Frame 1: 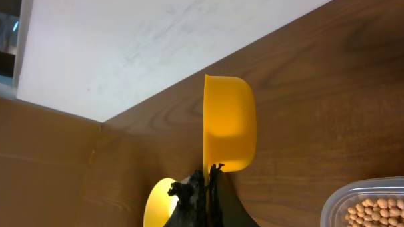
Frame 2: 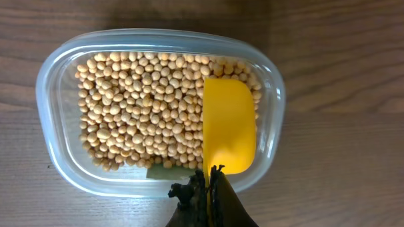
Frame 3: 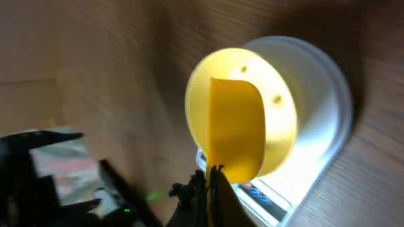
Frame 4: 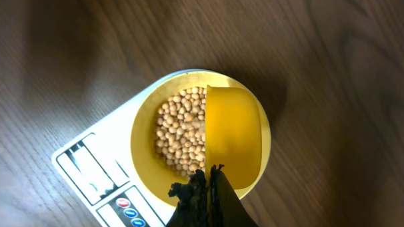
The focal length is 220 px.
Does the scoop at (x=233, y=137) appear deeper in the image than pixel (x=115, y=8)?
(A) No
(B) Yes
A
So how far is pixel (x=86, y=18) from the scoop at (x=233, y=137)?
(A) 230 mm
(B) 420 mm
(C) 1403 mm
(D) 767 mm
A
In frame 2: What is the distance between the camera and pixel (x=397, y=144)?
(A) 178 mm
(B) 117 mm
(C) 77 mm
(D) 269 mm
D
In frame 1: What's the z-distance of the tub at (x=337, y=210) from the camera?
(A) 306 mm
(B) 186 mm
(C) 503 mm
B
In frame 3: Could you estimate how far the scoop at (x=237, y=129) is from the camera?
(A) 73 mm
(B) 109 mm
B
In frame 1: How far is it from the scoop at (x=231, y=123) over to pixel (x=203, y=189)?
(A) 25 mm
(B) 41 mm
B
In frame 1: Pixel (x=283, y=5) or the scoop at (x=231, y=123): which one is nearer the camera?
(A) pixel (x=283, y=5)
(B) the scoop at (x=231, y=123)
B
